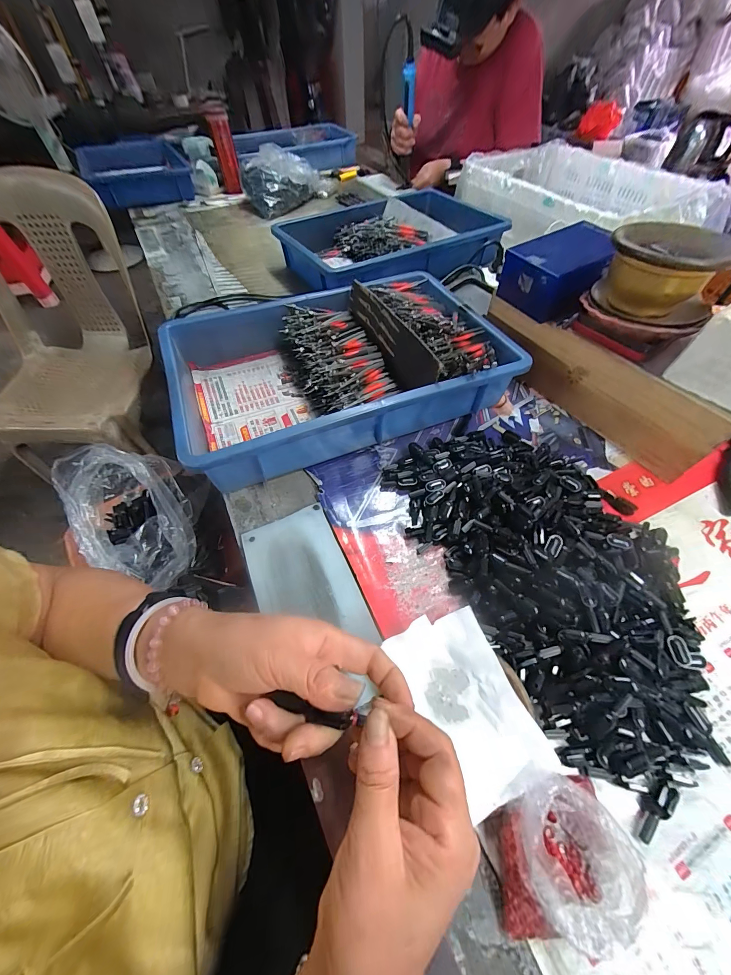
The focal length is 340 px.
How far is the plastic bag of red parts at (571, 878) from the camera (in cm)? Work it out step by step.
Edges: (578, 781), (579, 952)
True span ~ 10.8 cm
Span in pixels = sqrt((579 - 578)**2 + (952 - 781)**2) = 171 px
Depth = focal length * true span / span in pixels = 340 * 10.8 / 171 = 21.5 cm
